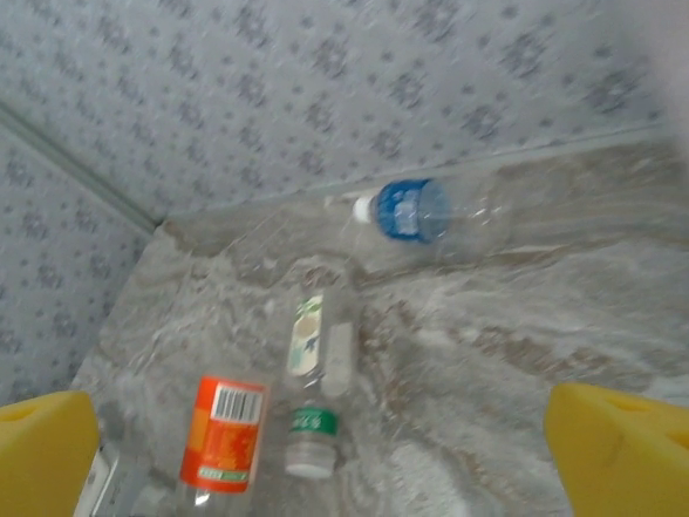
If a printer prints this photo starting from its bottom edge, which of the blue-labelled bottle @ x=414, y=210 or the green-capped bottle @ x=316, y=359 gets printed first?
the green-capped bottle
Measuring distance in pixels from the image's bottom edge, which of the green-capped bottle @ x=316, y=359 or the blue-labelled bottle @ x=414, y=210 is farther?
the blue-labelled bottle
